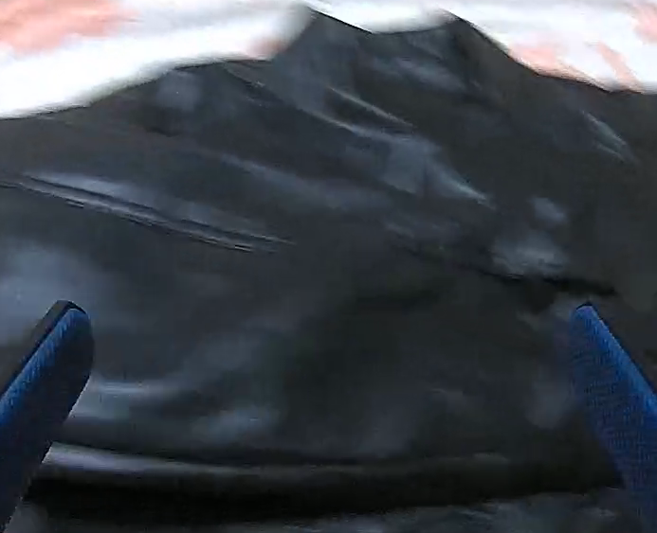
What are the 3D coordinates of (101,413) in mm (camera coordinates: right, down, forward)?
(-84, 58, 205)

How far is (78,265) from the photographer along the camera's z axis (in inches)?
9.01

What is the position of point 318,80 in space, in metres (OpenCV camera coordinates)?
(-0.006, -0.112, 0.340)

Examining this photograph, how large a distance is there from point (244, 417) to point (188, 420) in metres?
0.022

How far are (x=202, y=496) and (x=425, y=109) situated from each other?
0.265 meters

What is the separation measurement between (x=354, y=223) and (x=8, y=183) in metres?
0.170

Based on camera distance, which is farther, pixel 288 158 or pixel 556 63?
pixel 556 63

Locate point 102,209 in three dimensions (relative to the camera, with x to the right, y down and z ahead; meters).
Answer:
(-0.100, -0.023, 0.245)

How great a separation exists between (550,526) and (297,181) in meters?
0.204

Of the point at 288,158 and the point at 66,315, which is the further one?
the point at 288,158

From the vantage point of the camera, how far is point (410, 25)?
1.402 feet

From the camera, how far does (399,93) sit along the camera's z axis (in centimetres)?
36.6

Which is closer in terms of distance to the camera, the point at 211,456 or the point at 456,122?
the point at 211,456

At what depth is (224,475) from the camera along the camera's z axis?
0.693 ft

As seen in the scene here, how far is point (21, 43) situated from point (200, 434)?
299 mm

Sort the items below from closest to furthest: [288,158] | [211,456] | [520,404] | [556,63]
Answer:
1. [211,456]
2. [520,404]
3. [288,158]
4. [556,63]

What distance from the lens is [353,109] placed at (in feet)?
1.096

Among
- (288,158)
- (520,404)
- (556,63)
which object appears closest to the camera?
(520,404)

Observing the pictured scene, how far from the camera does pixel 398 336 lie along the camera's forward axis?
0.254 metres

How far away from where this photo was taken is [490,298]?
0.272 metres

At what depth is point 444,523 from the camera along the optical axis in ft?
0.696

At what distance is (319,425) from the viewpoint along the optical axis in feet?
0.759

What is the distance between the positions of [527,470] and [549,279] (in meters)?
0.099
